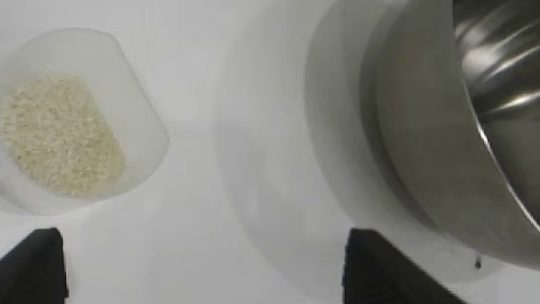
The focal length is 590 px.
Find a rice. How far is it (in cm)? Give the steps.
Pixel: (61, 142)
Endpoints: (28, 84), (90, 196)
Span in the image = sqrt((90 - 28)^2 + (196 - 84)^2) = 128 px
Actual span ≈ 5.7 cm
Distance = focal length * actual span / span in the image = 590 * 5.7 / 128 = 26.3 cm
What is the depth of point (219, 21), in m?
0.367
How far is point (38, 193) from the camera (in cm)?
23.4
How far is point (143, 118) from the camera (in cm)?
26.1
